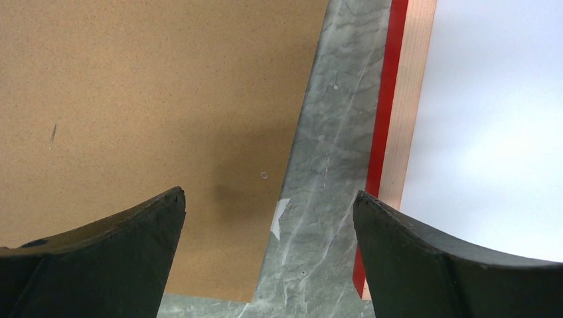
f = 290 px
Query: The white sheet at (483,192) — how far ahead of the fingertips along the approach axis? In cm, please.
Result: 3.4 centimetres
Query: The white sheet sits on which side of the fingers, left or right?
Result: right
